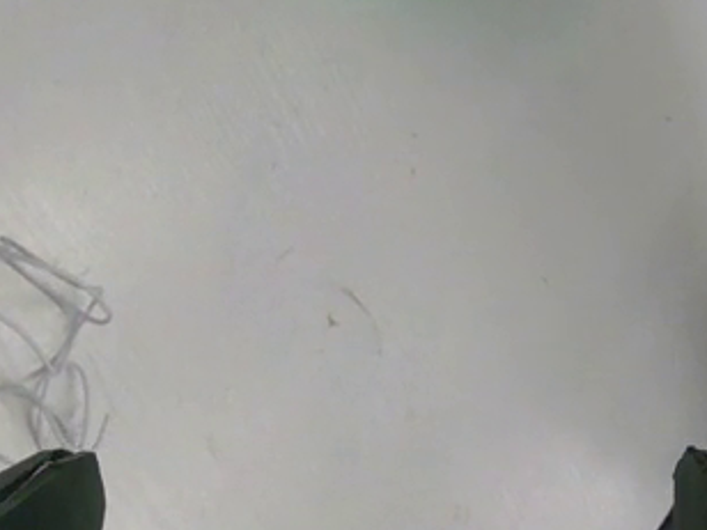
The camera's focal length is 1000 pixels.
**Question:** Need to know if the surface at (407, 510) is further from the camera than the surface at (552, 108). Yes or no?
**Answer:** No

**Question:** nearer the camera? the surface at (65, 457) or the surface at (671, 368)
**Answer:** Depth-wise, of the surface at (65, 457) and the surface at (671, 368), the nearer is the surface at (65, 457).

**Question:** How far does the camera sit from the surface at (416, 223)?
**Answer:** The range from the camera to the surface at (416, 223) is 461mm.

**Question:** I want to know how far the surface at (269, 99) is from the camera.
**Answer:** The camera sees the surface at (269, 99) at a depth of 417mm.

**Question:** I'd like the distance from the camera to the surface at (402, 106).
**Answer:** From the lens, the surface at (402, 106) is about 463mm away.

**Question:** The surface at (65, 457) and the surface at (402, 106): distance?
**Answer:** A straight line from the surface at (65, 457) to the surface at (402, 106) would be 346mm long.

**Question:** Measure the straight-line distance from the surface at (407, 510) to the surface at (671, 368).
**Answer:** The direct distance between the surface at (407, 510) and the surface at (671, 368) works out to 217mm.

